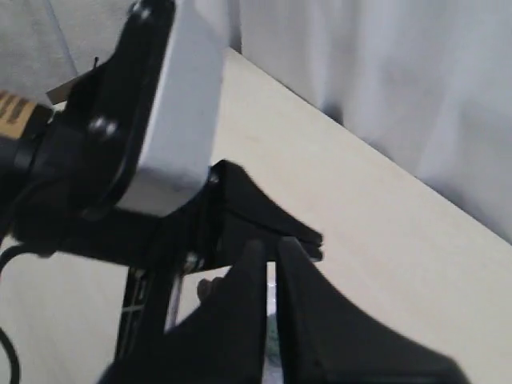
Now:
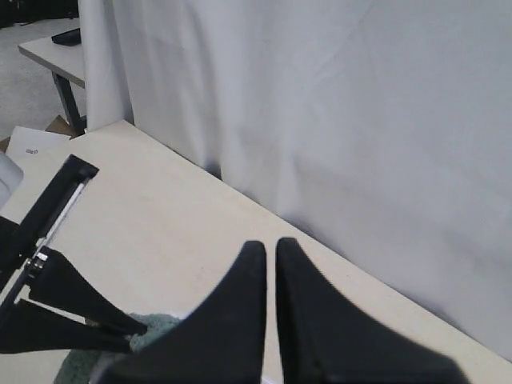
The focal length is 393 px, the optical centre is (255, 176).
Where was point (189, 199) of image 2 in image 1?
[305, 146]
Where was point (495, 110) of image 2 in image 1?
out of view
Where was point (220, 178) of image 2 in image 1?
[342, 123]
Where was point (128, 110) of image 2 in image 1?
[235, 35]
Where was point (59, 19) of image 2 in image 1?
out of view
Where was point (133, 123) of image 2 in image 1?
[239, 52]
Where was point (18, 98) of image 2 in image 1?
[115, 27]
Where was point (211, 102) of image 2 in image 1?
[351, 25]
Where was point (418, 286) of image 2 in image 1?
out of view
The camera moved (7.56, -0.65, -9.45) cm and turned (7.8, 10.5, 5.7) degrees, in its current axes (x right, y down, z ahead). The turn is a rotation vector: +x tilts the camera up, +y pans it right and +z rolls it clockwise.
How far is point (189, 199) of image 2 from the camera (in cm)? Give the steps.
In image 1: (305, 146)
Lens distortion: small
With the camera's turn undone = (305, 146) rotated by (-7.8, -10.5, -5.7) degrees = (232, 198)
Disparity in x = 232 - 189 = 43 px
Pixels from centre = 232 - 255 = -23 px
Depth = (focal length × move right - pixels from centre × move ahead) / disparity = (393 × 7.56 - (-23) × (-9.45)) / 43 = (2971.08 - 217.35) / 43 = 2753.73 / 43 = 64.0 cm
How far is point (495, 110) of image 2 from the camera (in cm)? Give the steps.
In image 1: out of view, so can't triangulate
Estimated depth ≈ 35.0 cm
